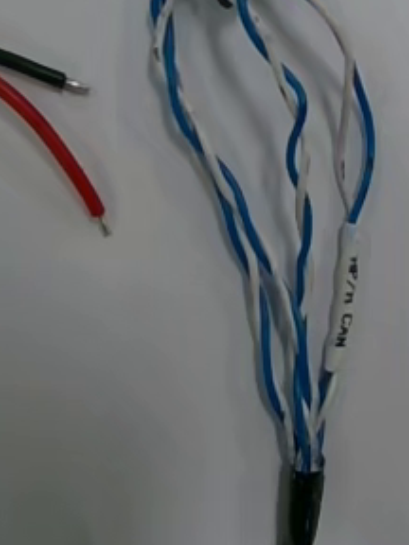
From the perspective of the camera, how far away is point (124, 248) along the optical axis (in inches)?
3.94

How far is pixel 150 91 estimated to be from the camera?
0.097m

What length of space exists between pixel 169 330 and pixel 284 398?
0.019m

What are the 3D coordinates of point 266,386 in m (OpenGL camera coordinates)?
(0.009, -0.016, -0.105)

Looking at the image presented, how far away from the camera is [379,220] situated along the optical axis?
102 mm

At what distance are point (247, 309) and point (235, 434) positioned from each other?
0.018 meters

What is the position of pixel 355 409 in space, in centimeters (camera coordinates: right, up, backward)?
(2.2, -2.0, -10.6)

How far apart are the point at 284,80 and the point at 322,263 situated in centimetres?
2.5

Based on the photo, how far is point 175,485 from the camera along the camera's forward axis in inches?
4.19

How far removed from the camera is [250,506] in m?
0.108

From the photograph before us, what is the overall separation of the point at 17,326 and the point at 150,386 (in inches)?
0.76

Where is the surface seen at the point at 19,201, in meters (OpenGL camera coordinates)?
(-0.023, 0.009, -0.098)

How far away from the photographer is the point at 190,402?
0.104 m

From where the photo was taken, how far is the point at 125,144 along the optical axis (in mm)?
98

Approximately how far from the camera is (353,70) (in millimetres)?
98

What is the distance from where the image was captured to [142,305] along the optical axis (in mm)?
102

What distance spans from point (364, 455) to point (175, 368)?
3.1 centimetres
